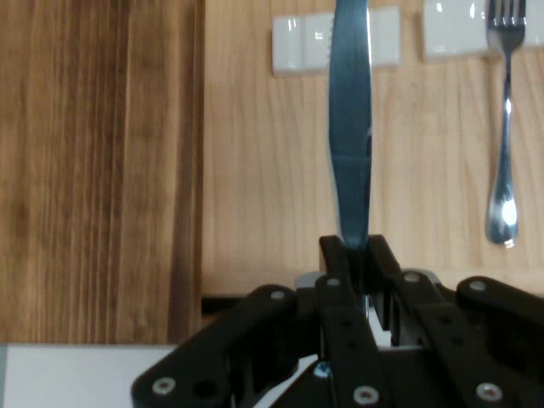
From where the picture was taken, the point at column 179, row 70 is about thirteen inches away.
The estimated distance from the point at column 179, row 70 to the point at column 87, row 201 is four inches.
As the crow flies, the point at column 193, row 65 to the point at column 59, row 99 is four inches.
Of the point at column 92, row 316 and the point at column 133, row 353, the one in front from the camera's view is the point at column 92, row 316.
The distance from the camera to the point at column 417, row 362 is four inches.
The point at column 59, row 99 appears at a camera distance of fourteen inches.
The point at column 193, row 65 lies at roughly thirteen inches from the camera.
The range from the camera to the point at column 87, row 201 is thirteen inches.
